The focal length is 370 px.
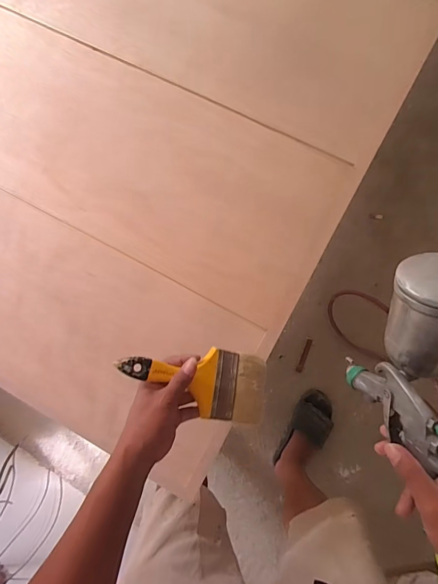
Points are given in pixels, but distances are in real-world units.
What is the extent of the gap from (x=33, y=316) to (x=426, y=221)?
3.855 feet

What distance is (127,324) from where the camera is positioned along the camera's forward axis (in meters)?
0.631

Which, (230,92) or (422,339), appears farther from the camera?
(230,92)

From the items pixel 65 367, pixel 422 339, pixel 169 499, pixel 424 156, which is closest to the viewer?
pixel 422 339

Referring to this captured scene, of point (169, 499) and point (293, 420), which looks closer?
point (169, 499)

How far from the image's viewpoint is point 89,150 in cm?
63.6

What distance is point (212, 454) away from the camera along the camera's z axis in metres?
0.607

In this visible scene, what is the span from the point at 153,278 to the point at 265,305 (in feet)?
0.648

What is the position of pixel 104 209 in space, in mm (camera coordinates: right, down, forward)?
(-196, -142, 630)

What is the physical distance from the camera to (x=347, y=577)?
1.836ft

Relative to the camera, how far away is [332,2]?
0.584m

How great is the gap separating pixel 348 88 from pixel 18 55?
0.584m

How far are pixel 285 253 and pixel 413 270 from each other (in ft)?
0.886

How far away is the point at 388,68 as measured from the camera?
570mm

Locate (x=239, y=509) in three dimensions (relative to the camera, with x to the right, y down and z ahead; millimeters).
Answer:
(70, 741, 1248)

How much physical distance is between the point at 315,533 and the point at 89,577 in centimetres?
46.3

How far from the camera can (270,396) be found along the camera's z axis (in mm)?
1223

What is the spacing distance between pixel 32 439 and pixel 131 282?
1.108m

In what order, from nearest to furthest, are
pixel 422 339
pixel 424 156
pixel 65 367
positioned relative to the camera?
pixel 422 339 < pixel 65 367 < pixel 424 156

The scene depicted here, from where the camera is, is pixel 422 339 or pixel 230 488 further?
pixel 230 488

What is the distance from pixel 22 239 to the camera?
25.59 inches

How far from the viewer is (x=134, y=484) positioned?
439mm

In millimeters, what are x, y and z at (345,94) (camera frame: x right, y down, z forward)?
(202, -314, 584)
